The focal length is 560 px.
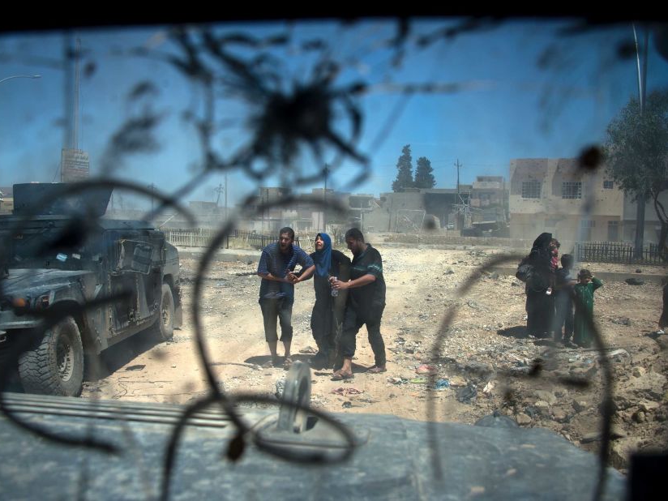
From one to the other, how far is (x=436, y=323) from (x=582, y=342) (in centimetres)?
304

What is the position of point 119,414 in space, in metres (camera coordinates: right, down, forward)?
(-0.87, 0.67, 2.30)

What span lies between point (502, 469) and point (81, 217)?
9.05ft

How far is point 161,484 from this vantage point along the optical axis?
1794 millimetres

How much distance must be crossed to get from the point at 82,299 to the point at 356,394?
117 inches

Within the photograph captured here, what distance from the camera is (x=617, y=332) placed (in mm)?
8748

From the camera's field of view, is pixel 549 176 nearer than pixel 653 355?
No

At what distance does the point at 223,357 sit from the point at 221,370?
0.69m

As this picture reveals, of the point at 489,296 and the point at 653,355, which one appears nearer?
the point at 653,355

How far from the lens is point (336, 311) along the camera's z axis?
265 inches

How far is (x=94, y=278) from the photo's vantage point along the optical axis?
20.1ft

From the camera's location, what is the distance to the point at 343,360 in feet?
21.5

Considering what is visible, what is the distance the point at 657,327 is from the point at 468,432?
7.97 m

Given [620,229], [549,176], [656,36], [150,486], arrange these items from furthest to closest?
1. [620,229]
2. [549,176]
3. [656,36]
4. [150,486]

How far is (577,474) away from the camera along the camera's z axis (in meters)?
1.90

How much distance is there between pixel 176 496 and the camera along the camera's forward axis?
1.72 meters

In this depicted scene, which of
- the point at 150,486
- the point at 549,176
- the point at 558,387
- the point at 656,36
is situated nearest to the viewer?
the point at 150,486

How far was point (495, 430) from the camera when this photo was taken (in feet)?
7.58

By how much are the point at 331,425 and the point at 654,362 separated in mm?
4962

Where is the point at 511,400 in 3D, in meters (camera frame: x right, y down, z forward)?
(1.71, 1.45, 5.48)

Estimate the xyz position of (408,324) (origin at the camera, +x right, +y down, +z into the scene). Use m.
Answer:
(1.31, 1.31, 9.97)

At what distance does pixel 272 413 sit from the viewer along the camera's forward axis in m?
2.31
